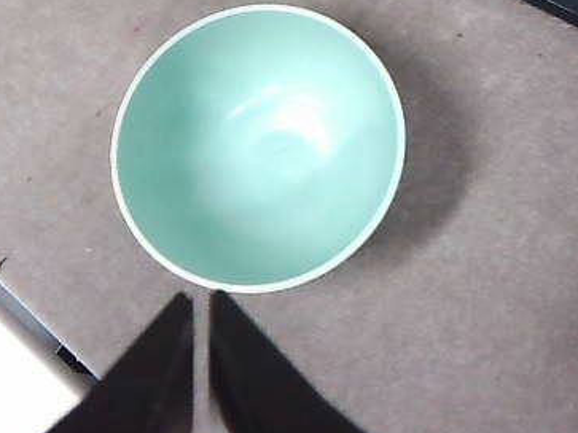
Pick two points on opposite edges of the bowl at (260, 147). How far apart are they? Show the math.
Real span ≈ 11.3 cm
Edges: (112, 148), (403, 148)
Apparent span = 403 - 112 = 291 px
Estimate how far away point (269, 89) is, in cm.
32.4
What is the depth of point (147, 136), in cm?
30.2
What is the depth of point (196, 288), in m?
0.334
